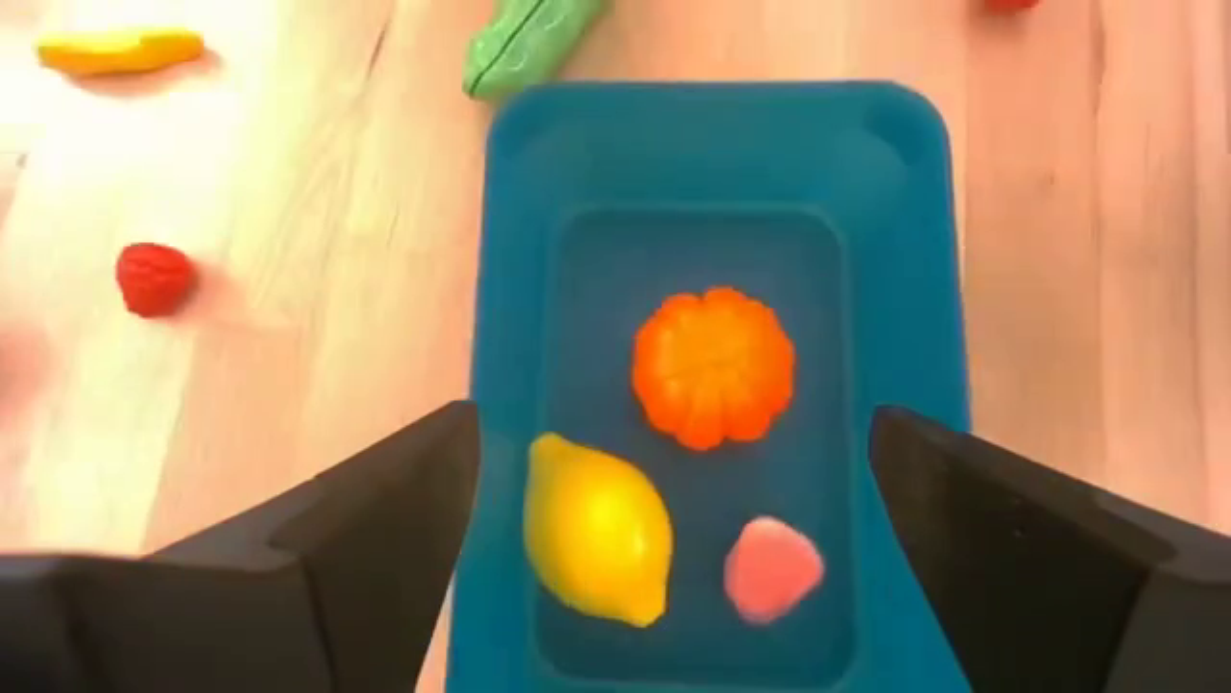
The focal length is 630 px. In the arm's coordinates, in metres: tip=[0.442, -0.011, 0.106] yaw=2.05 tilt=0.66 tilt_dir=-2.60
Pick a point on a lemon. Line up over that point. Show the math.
Lemon: pixel (599, 530)
Where the gripper would land: (660, 490)
Gap right in the picture ≈ -0.019 m
Gap up in the picture ≈ -0.012 m
Picture right, in the arm's axes = (cos(yaw), sin(yaw)) = (cos(2.05), sin(2.05)) = (-0.461, 0.887)
Picture up, in the arm's axes = (-sin(yaw), cos(yaw)) = (-0.887, -0.461)
Move = gap right × picture right + gap up × picture up = -0.019 × (-0.461, 0.887) + (-0.012) × (-0.887, -0.461) = (0.019, -0.011) m
New position = tip + move = (0.442, -0.011) + (0.019, -0.011) = (0.461, -0.022) m
Length of the move = √(0.019² + (-0.011)²) = 0.022 m
Lined up before moving (within 0.02 m)? 0.022 ≥ 0.02, so no
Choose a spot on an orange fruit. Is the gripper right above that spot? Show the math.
Orange fruit: pixel (712, 366)
Where the gripper would land: (660, 490)
Gap right in the picture ≈ 0.015 m
Gap up in the picture ≈ 0.036 m
Picture right, in the arm's axes = (cos(yaw), sin(yaw)) = (cos(2.05), sin(2.05)) = (-0.461, 0.887)
Picture up, in the arm's axes = (-sin(yaw), cos(yaw)) = (-0.887, -0.461)
Move = gap right × picture right + gap up × picture up = 0.015 × (-0.461, 0.887) + 0.036 × (-0.887, -0.461) = (-0.039, -0.003) m
New position = tip + move = (0.442, -0.011) + (-0.039, -0.003) = (0.403, -0.014) m
Length of the move = √((-0.039)² + (-0.003)²) = 0.039 m
Lined up (within 0.02 m)? 0.039 ≥ 0.02, so no
